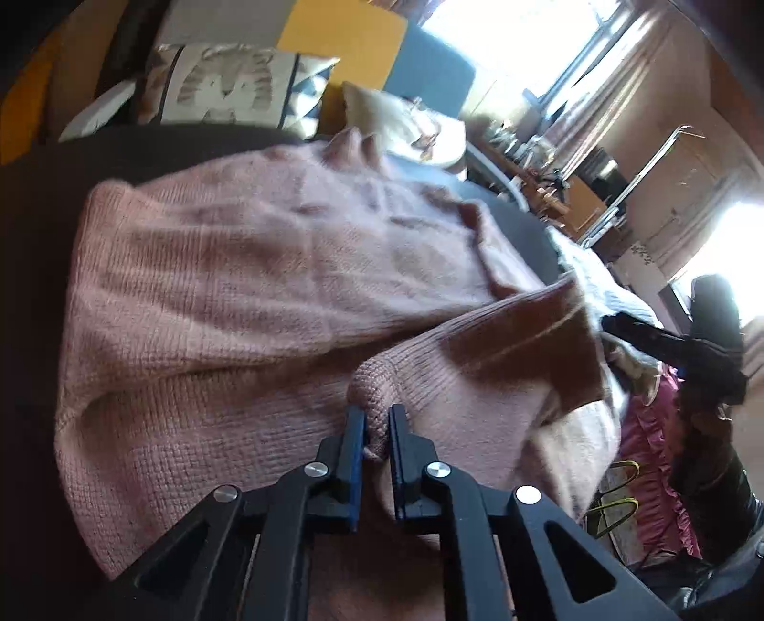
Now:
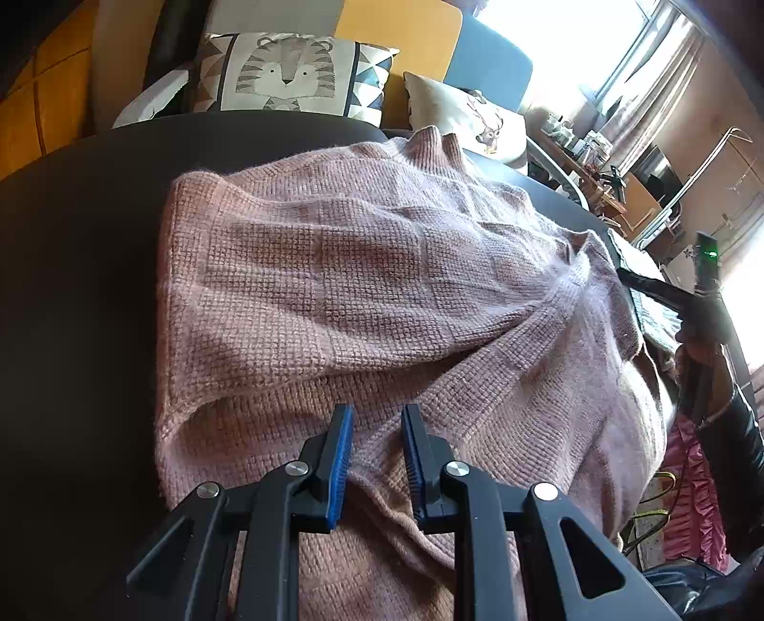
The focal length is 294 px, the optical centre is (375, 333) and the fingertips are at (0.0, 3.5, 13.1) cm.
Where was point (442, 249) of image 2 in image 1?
[335, 243]
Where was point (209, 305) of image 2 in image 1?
[102, 305]
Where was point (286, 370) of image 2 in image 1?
[154, 364]
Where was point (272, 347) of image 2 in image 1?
[146, 343]
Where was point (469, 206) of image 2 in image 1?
[381, 203]
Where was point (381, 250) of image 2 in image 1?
[267, 247]
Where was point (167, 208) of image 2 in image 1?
[82, 217]
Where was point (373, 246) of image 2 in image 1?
[259, 244]
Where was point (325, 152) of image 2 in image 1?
[237, 157]
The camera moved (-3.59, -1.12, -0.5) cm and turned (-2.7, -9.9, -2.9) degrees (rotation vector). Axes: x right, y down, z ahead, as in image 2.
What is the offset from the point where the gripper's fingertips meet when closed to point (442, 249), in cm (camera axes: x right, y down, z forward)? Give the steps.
In image 1: (335, 243)
Lens distortion: too large to triangulate
Depth ≈ 18.6 cm
Right of the camera ≈ 4.4 cm
Down from the camera ≈ -5.5 cm
From the fingertips = (right, down, depth) - fingertips = (4.4, -5.5, 18.6) - (0.0, 3.5, 13.1) = (4.4, -9.0, 5.5) cm
Would the fingertips close on that exact spot? no
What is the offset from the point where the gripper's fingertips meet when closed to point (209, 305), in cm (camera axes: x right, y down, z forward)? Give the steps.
In image 1: (102, 305)
Lens distortion: too large to triangulate
Depth ≈ 11.9 cm
Right of the camera ≈ -7.6 cm
Down from the camera ≈ -1.3 cm
From the fingertips = (right, down, depth) - fingertips = (-7.6, -1.3, 11.9) - (0.0, 3.5, 13.1) = (-7.6, -4.8, -1.2) cm
Would the fingertips close on that exact spot? no
